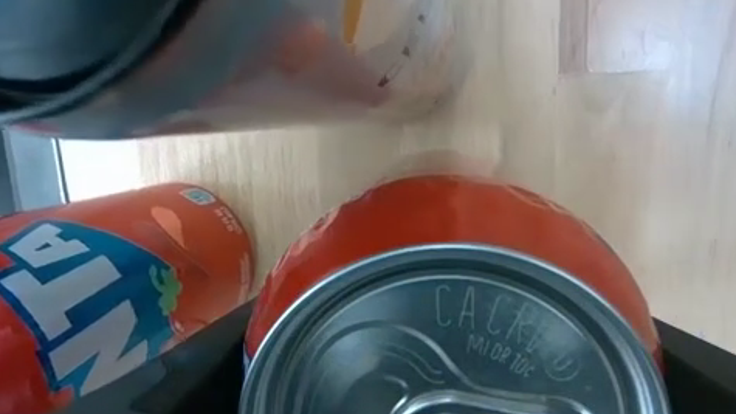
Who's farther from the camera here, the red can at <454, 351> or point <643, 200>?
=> Point <643, 200>
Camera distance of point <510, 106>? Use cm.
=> Roughly 22.1 centimeters
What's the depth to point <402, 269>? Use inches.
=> Roughly 2.8 inches
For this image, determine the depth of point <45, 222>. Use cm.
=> Roughly 13.9 centimeters
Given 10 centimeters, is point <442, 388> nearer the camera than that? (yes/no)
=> Yes
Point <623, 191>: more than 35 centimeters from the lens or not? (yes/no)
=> No
